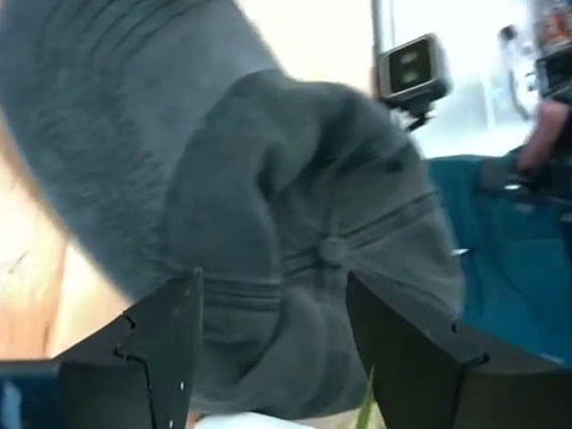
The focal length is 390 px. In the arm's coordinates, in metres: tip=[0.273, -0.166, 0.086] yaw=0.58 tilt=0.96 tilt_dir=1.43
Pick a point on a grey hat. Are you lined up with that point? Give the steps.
Grey hat: at (227, 168)
Spot straight below the gripper: (108, 310)
Offset right in the picture ≈ 0.029 m
Offset up in the picture ≈ 0.066 m
Picture right, in the arm's axes = (cos(yaw), sin(yaw)) = (cos(0.58), sin(0.58)) = (0.836, 0.548)
Picture up, in the arm's axes = (-sin(yaw), cos(yaw)) = (-0.548, 0.836)
Move = offset right × picture right + offset up × picture up = 0.029 × (0.836, 0.548) + 0.066 × (-0.548, 0.836) = (-0.012, 0.071) m
New position = tip + move = (0.273, -0.166) + (-0.012, 0.071) = (0.261, -0.095) m
Length of the move = √((-0.012)² + 0.071²) = 0.072 m
Lined up (within 0.02 m)? 0.072 ≥ 0.02, so no
